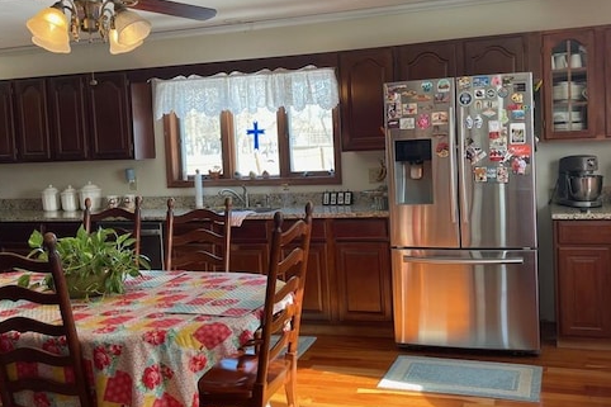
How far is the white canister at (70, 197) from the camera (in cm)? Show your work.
Edge pixels: (68, 185), (71, 212)
Actual size ≈ 24.0 cm
Size in pixels = √((71 − 68)² + (212 − 185)²) = 27 px
Focal length ≈ 550 px
Distance from the camera = focal length × actual size ÷ size in pixels = 550 × 24.0 ÷ 27 = 488.9 cm
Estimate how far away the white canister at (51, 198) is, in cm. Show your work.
Edge pixels: (49, 184), (52, 212)
Actual size ≈ 25.0 cm
Size in pixels = √((52 − 49)² + (212 − 184)²) = 28 px
Distance from the camera = focal length × actual size ÷ size in pixels = 550 × 25.0 ÷ 28 = 491.1 cm
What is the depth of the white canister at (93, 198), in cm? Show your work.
Edge pixels: (91, 182), (91, 212)
Actual size ≈ 26.4 cm
Size in pixels = 212 − 182 = 30 px
Distance from the camera = focal length × actual size ÷ size in pixels = 550 × 26.4 ÷ 30 = 484.0 cm
